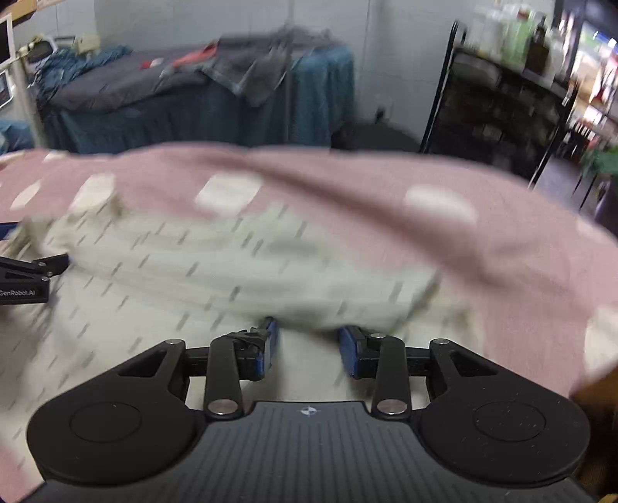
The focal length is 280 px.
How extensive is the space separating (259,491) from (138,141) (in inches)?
44.15

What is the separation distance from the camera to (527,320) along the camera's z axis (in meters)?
0.131

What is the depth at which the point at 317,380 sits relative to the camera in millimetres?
131

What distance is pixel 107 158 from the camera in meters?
0.368

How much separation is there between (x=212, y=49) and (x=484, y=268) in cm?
83.7

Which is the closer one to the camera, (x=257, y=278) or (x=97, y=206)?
(x=257, y=278)

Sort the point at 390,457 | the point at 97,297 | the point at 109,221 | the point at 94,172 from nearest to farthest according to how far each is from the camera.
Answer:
the point at 390,457 → the point at 97,297 → the point at 109,221 → the point at 94,172

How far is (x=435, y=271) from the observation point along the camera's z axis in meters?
0.181

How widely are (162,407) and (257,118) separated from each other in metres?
0.755

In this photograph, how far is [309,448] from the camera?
1.74 inches

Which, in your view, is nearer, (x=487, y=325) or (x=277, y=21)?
(x=487, y=325)

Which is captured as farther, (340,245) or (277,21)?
(277,21)

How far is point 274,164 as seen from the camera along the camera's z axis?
277 millimetres

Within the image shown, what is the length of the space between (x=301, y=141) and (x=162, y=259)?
0.677 meters

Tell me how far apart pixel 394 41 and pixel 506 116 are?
0.639m

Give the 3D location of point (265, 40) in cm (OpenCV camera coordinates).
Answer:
(-12.1, -58.4, 63.5)

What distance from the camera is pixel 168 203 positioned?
0.877 feet

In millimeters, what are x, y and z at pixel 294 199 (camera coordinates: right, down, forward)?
(-14, -47, 254)

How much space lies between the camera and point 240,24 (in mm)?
1081

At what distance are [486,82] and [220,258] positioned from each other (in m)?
0.715

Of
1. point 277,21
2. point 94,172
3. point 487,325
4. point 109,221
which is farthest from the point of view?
point 277,21

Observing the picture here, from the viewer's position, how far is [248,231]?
0.226m

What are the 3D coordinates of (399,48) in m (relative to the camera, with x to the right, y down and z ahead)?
(0.364, -0.825, 0.911)
